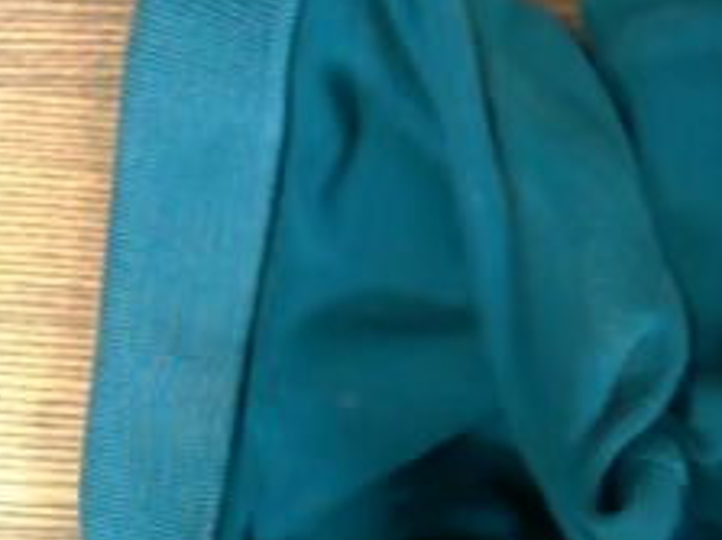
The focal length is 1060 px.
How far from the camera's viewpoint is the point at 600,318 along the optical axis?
0.634 feet

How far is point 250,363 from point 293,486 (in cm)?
2.9

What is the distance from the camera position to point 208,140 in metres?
0.206

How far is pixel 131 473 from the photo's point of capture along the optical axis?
226 mm

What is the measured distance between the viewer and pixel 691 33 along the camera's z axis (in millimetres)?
217

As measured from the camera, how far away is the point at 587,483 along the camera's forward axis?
0.198 m

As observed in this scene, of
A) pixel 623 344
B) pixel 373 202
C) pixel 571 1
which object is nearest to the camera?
pixel 623 344

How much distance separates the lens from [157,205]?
21.5cm

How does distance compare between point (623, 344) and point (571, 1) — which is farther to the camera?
point (571, 1)

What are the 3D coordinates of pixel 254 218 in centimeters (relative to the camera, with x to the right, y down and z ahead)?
(-2.2, -1.0, 21.4)

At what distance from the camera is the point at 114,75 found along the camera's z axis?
22.4 cm

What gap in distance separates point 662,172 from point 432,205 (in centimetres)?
4.8

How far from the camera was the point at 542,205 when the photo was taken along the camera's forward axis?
0.198 metres

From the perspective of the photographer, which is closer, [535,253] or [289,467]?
[535,253]

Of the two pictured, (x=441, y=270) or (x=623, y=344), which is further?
(x=441, y=270)

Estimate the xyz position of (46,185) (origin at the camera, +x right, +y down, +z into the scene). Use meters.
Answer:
(-0.068, -0.018, 0.227)

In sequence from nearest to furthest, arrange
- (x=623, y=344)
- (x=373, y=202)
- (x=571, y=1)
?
(x=623, y=344) → (x=373, y=202) → (x=571, y=1)

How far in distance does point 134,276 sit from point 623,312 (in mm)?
99

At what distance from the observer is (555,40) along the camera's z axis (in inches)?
8.35

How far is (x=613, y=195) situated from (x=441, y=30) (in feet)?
0.149

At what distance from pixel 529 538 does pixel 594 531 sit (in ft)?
0.090

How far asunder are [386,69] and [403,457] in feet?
0.270

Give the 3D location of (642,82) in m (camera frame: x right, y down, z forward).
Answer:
(0.056, -0.037, 0.219)
